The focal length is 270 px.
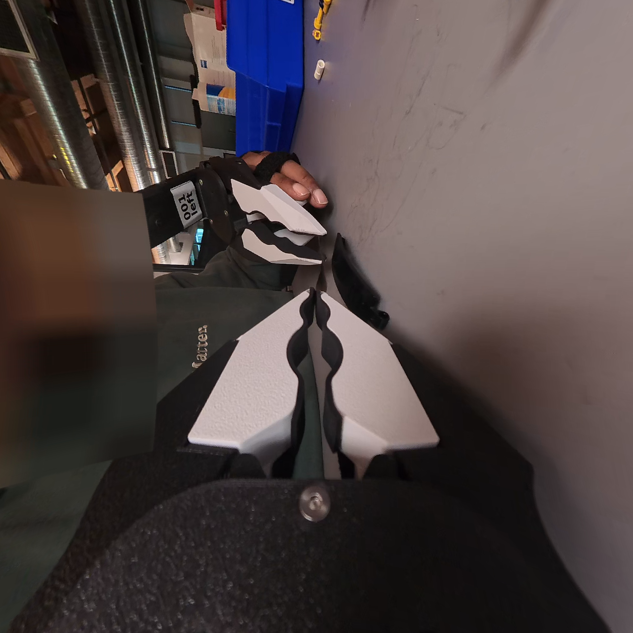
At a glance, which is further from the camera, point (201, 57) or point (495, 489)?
point (201, 57)

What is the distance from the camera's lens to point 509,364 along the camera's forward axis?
82mm

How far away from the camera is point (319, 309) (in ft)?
0.406

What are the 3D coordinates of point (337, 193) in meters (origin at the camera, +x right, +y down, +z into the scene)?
(0.019, -0.111, 0.240)

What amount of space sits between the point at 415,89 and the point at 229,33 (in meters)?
0.364

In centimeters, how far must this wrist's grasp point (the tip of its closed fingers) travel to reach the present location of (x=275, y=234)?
14.1

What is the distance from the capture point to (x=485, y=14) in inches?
3.54

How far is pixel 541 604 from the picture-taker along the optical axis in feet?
0.127

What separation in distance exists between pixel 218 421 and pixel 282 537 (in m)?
0.032

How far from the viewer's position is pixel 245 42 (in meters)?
0.346

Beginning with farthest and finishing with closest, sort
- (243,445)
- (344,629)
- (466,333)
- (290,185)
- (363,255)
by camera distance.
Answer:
(290,185)
(363,255)
(466,333)
(243,445)
(344,629)

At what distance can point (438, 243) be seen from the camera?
113 millimetres

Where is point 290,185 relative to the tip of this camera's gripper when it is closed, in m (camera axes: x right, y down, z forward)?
(-0.023, -0.101, 0.082)

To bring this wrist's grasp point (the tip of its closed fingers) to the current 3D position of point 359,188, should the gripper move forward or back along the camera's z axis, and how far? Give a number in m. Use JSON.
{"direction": "forward", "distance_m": 0.041}

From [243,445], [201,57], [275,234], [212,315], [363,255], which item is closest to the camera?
[243,445]

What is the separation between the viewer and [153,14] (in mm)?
4505

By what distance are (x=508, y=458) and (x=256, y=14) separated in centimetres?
53.5

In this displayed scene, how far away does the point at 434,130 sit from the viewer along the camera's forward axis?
115 millimetres

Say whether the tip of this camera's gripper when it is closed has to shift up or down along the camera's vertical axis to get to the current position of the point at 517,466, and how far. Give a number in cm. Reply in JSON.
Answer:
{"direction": "down", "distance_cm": 4.8}

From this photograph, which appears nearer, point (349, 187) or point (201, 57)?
point (349, 187)

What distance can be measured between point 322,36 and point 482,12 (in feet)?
0.924

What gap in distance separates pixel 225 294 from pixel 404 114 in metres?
0.397

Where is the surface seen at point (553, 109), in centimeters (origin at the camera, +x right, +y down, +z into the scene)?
(6.3, -5.5, 7.0)

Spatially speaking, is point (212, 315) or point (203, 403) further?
point (212, 315)

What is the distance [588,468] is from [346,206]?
0.670ft

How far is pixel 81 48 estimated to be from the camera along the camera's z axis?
3.640 metres

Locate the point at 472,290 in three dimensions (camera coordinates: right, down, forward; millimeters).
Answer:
(56, -9, 95)
